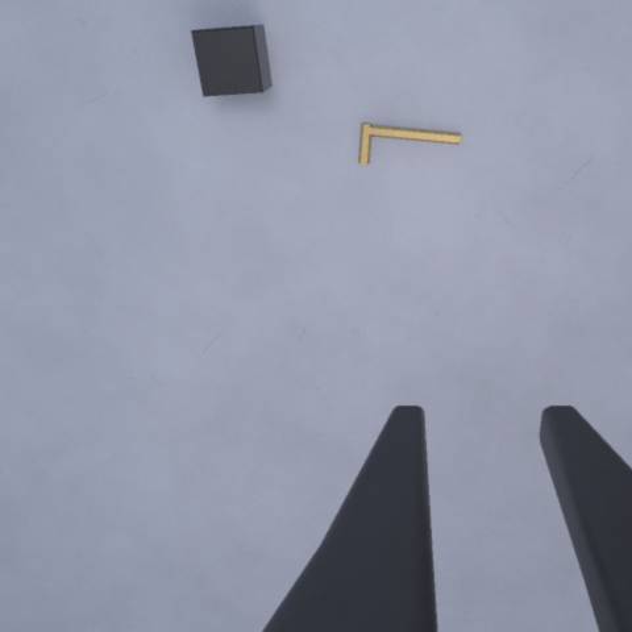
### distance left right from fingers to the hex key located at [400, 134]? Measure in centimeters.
1.5 centimeters left

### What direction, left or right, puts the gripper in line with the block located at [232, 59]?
left

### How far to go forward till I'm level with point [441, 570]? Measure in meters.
0.244 meters

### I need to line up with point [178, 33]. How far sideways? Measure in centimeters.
13.0 centimeters left

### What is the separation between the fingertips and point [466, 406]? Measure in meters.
0.305 meters

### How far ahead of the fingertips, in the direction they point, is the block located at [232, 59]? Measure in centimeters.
22.3 centimeters

